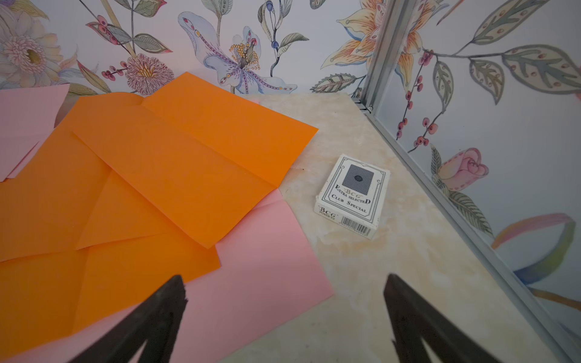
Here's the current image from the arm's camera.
Input: Compute the lateral displacement of the small white box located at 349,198 from the center of the fingertips.
Output: right: 2.8 in
Input: Whether the pink paper located at 269,282 is to the gripper's right.
Output: no
Input: I need the approach-axis distance from the fingertips to the small white box.
Output: ~5.0 in
